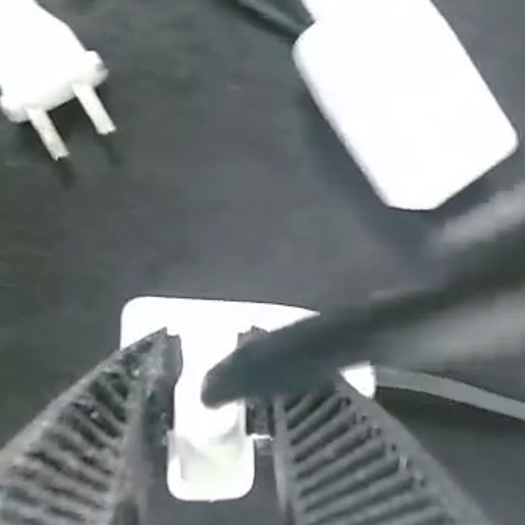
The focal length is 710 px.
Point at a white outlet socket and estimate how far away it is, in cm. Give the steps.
Pixel: (405, 92)
Edge pixels: (332, 126), (458, 40)
Apparent span = sqrt((458 - 332)**2 + (126 - 40)**2) = 153 px
True span ~ 3.5 cm
Distance = focal length * true span / apparent span = 710 * 3.5 / 153 = 16.2 cm
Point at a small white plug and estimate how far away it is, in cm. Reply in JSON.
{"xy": [207, 441], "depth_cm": 11.8}
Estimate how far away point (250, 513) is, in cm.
17.2
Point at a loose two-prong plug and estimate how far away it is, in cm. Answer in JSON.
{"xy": [35, 55], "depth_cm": 16.8}
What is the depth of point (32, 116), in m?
0.171
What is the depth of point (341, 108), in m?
0.168
